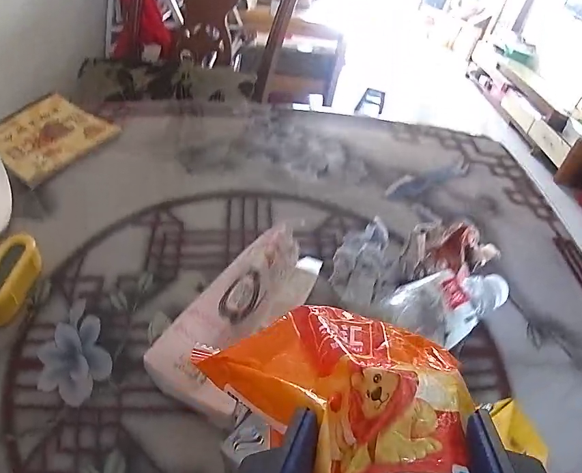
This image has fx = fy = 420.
Q1. Is it the crushed plastic bottle seen at x=447, y=295 or the orange snack bag seen at x=352, y=363 that's closer to the camera? Use a full sentence.
A1. Looking at the crushed plastic bottle seen at x=447, y=295 and the orange snack bag seen at x=352, y=363, what sits nearer the lens is the orange snack bag.

Q2. Is it the pink carton seen at x=236, y=322 or the surface at x=570, y=123 that's closer to the camera? Use a full sentence.
A2. Looking at the pink carton seen at x=236, y=322 and the surface at x=570, y=123, what sits nearer the lens is the pink carton seen at x=236, y=322.

Q3. Is it the patterned table seen at x=563, y=349 or the book seen at x=52, y=138 that's closer to the camera? Use a full sentence.
A3. Looking at the patterned table seen at x=563, y=349 and the book seen at x=52, y=138, what sits nearer the lens is the patterned table.

Q4. Is it the surface at x=148, y=399 or the surface at x=449, y=35 that's closer to the camera? Use a full sentence.
A4. Looking at the surface at x=148, y=399 and the surface at x=449, y=35, what sits nearer the lens is the surface at x=148, y=399.

Q5. Is it the surface at x=486, y=469 or the surface at x=67, y=396 that's closer to the camera? Use a full sentence.
A5. Looking at the surface at x=486, y=469 and the surface at x=67, y=396, what sits nearer the lens is the surface at x=486, y=469.

Q6. Quick one: depth of the surface at x=283, y=166? Use a full sentence.
A6. The estimated depth of the surface at x=283, y=166 from the camera is 20.4 inches.

Q7. i need the depth for the surface at x=353, y=204
Use a full sentence.
A7. Measured from the camera, the surface at x=353, y=204 is 18.8 inches away.

Q8. Kindly provide the distance between the orange snack bag seen at x=352, y=363 and the surface at x=67, y=396. Use a full sentence.
A8. A straight line from the orange snack bag seen at x=352, y=363 to the surface at x=67, y=396 would be 9.9 inches long.

